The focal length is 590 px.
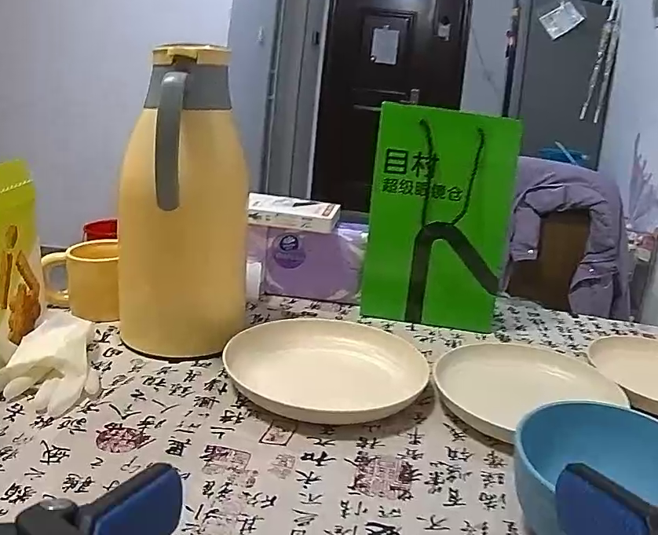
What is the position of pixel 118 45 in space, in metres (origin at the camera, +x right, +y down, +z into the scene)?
(-1.156, -1.226, 2.907)

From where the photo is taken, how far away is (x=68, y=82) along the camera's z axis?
3002 mm

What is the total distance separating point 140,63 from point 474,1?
3.083 m

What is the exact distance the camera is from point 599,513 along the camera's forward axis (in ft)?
0.365

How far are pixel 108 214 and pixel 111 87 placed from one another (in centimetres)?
70.9

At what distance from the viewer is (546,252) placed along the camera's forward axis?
1377mm

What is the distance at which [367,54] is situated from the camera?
16.239 ft

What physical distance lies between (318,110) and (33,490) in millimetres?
5017

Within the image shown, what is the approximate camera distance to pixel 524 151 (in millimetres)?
3187

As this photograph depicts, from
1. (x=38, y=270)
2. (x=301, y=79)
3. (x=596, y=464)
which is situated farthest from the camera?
(x=301, y=79)

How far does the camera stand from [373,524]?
381 mm

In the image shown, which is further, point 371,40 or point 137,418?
point 371,40

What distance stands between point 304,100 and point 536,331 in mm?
4349

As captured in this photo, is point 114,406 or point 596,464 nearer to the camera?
point 596,464

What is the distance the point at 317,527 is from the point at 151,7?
3.064 metres

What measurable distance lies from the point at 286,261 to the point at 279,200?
0.088 metres

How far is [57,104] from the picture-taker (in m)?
3.046

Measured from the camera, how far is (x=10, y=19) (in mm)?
2961

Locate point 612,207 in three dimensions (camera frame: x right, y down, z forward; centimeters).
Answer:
(70.2, -16.3, 134.0)

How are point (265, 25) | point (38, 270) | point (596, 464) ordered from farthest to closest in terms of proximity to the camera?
point (265, 25) > point (38, 270) > point (596, 464)

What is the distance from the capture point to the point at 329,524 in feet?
1.242

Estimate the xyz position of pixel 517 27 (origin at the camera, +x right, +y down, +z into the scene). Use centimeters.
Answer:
(106.1, -142.0, 309.5)

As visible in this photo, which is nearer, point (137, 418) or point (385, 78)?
point (137, 418)
